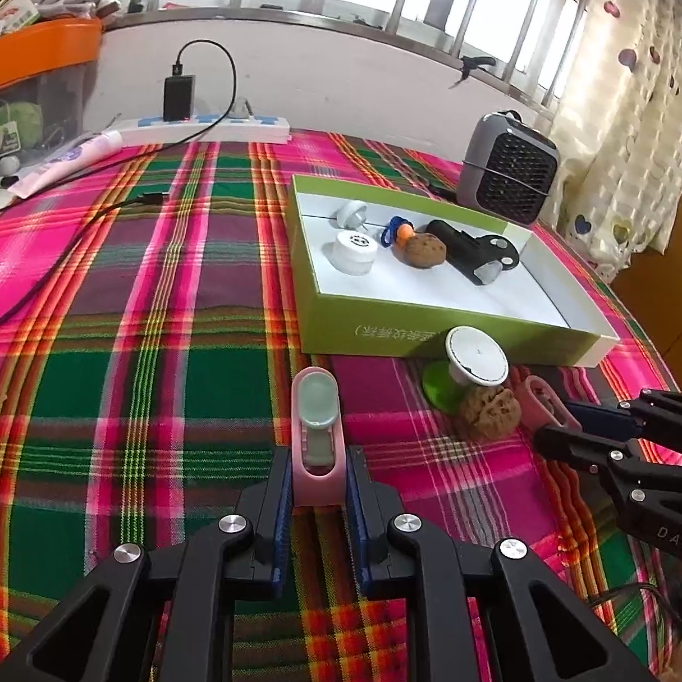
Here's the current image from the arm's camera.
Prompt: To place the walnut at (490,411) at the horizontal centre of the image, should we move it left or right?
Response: left

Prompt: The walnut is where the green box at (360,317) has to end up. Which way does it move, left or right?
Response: right

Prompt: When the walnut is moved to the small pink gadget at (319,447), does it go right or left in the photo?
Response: left

